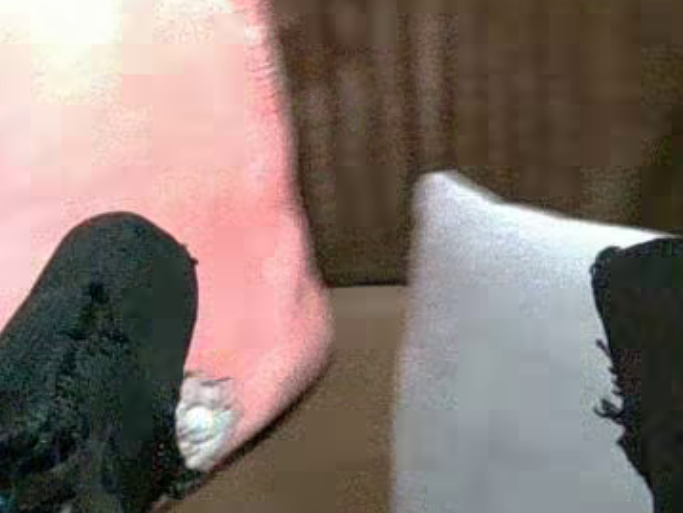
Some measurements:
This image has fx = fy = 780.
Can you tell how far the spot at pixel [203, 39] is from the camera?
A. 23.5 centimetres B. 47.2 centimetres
B. 47.2 centimetres
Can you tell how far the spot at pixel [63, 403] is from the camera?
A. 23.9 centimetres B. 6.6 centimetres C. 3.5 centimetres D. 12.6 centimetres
B. 6.6 centimetres
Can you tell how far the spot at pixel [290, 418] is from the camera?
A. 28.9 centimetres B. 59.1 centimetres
B. 59.1 centimetres
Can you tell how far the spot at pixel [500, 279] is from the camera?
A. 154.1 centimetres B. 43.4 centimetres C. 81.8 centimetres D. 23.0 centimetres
B. 43.4 centimetres
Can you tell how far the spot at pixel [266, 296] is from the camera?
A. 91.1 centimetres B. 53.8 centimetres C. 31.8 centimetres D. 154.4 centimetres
B. 53.8 centimetres
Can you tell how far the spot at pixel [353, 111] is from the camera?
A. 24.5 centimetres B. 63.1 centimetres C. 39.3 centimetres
B. 63.1 centimetres
